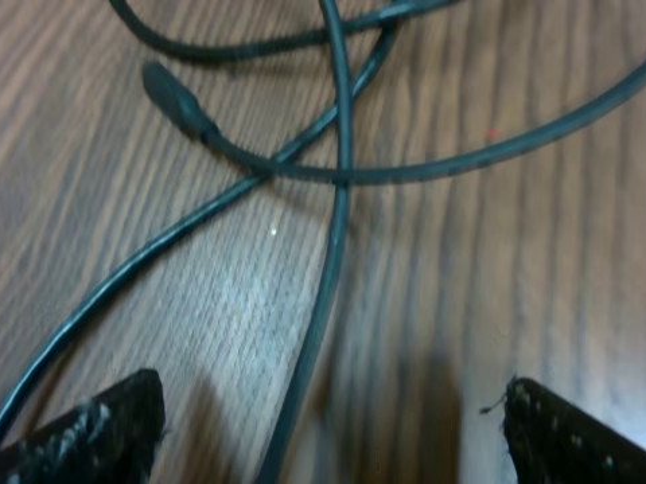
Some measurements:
What's the depth to the spot at x=413, y=97?
[A] 20.8 centimetres
[B] 13.8 centimetres
[B]

In three-dimensional space, how far apart are the spot at x=413, y=97 and the spot at x=429, y=135 in cm?
1.4 centimetres

How far does the spot at x=530, y=43 sit from the spot at x=201, y=274?
[A] 12.8 centimetres
[B] 22.9 centimetres
[A]

I need the actual distance from the spot at x=630, y=69 to the spot at x=166, y=164, not the on-screen one.
[A] 34.9 centimetres
[B] 23.0 centimetres
[C] 52.9 centimetres
[D] 15.1 centimetres
[D]

Depth reading at the spot at x=429, y=135?
[A] 6.9 centimetres
[B] 25.8 centimetres
[C] 13.4 centimetres
[C]

Estimate how far from the lens the spot at x=201, y=274 is.
[A] 8.5 centimetres
[B] 12.6 centimetres
[B]

Roughly how much farther back than the spot at x=631, y=398 is the spot at x=630, y=69?
[A] 2.7 centimetres
[B] 5.9 centimetres
[A]

I want to know how far the spot at x=530, y=43 is from the camera.
[A] 8.6 centimetres
[B] 5.3 centimetres
[C] 14.1 centimetres
[C]

